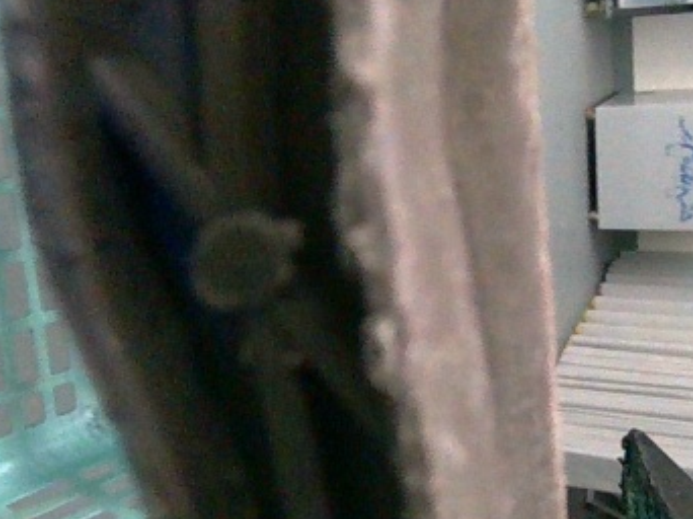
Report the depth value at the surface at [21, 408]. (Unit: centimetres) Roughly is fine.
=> 35 centimetres
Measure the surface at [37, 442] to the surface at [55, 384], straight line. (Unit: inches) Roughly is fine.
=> 1 inch
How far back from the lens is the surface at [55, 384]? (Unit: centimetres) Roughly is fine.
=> 35 centimetres
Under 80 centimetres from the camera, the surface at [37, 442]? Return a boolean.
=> true
